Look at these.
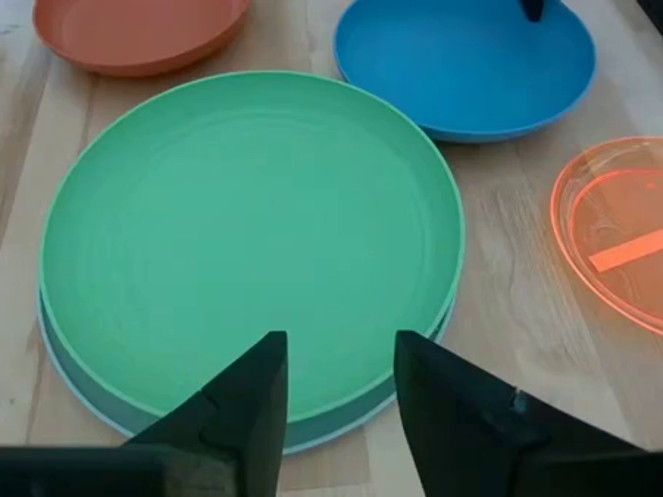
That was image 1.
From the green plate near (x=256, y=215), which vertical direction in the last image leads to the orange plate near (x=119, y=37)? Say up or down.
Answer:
up
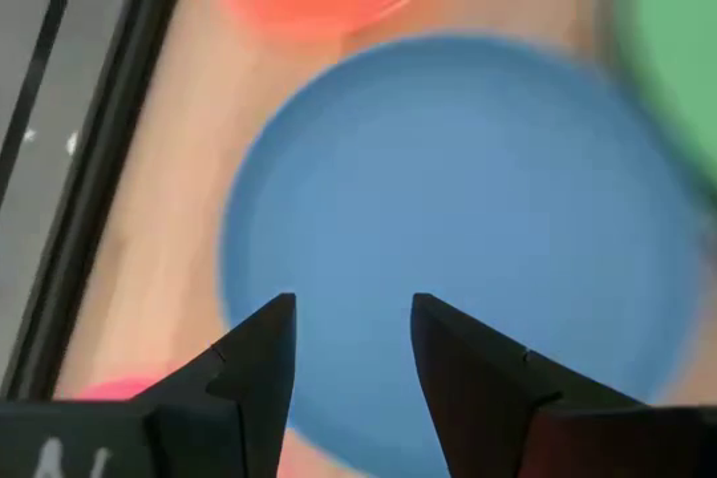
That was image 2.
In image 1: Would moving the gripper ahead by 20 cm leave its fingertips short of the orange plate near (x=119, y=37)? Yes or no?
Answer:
yes
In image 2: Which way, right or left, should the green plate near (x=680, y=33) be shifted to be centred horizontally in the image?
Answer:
left
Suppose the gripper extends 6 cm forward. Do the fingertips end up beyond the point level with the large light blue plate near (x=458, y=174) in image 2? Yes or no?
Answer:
no
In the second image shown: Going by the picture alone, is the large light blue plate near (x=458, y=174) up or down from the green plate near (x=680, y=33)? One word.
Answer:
down
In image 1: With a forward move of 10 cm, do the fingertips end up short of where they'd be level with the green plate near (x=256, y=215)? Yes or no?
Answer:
yes
